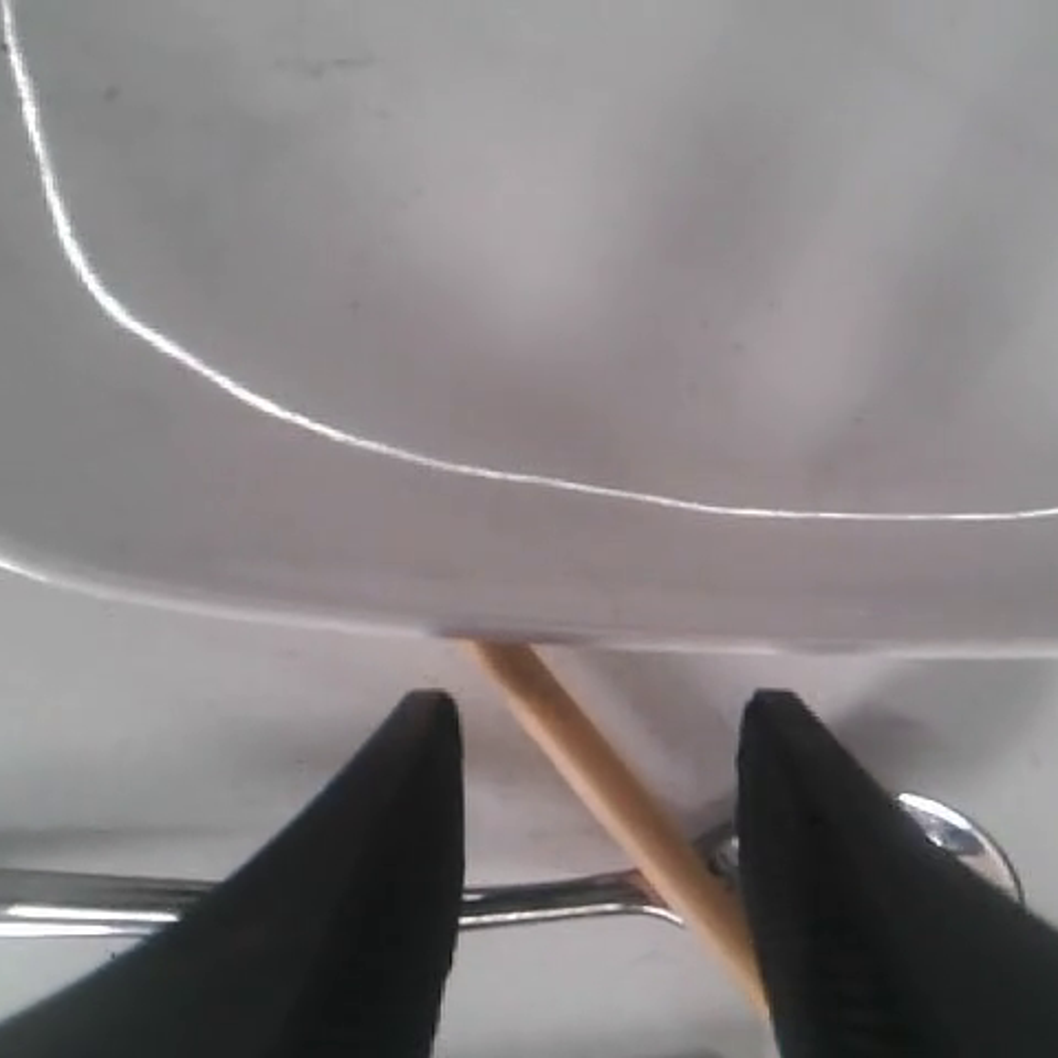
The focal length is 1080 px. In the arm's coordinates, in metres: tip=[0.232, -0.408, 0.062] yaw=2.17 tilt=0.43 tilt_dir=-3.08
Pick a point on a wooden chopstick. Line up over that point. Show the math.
Wooden chopstick: pixel (624, 812)
Where the gripper would land: (555, 721)
Gap right in the picture: about 0.009 m
Gap up in the picture: about -0.012 m
Picture right, in the arm's axes = (cos(yaw), sin(yaw)) = (cos(2.17), sin(2.17)) = (-0.564, 0.826)
Picture up, in the arm's axes = (-sin(yaw), cos(yaw)) = (-0.826, -0.564)
Move = gap right * picture right + gap up * picture up = 0.009 * (-0.564, 0.826) + (-0.012) * (-0.826, -0.564) = (0.005, 0.014) m
Target = tip + move = (0.232, -0.408) + (0.005, 0.014) = (0.237, -0.394) m
Length of the move = sqrt(0.005^2 + 0.014^2) = 0.015 m
Lined up to begin with (within 0.02 m)? 0.015 < 0.02, so yes
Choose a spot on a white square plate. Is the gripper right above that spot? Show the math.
White square plate: pixel (657, 265)
Where the gripper would land: (555, 721)
Gap right in the picture: about 0.015 m
Gap up in the picture: about 0.063 m
Picture right, in the arm's axes = (cos(yaw), sin(yaw)) = (cos(2.17), sin(2.17)) = (-0.564, 0.826)
Picture up, in the arm's axes = (-sin(yaw), cos(yaw)) = (-0.826, -0.564)
Move = gap right * picture right + gap up * picture up = 0.015 * (-0.564, 0.826) + 0.063 * (-0.826, -0.564) = (-0.060, -0.023) m
Target = tip + move = (0.232, -0.408) + (-0.060, -0.023) = (0.172, -0.431) m
Length of the move = sqrt((-0.060)^2 + (-0.023)^2) = 0.064 m
Lined up (within 0.02 m)? 0.064 >= 0.02, so no
